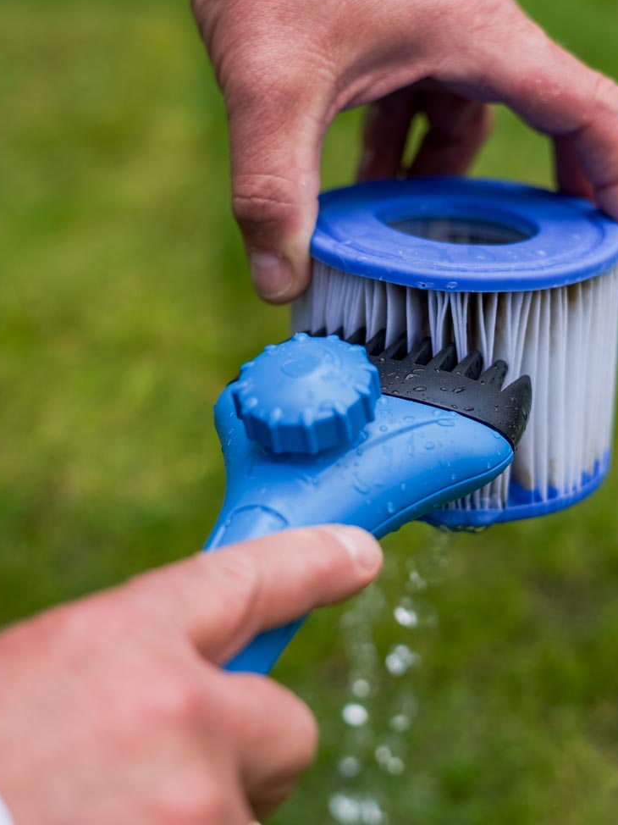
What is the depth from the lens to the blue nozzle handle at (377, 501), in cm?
67.8
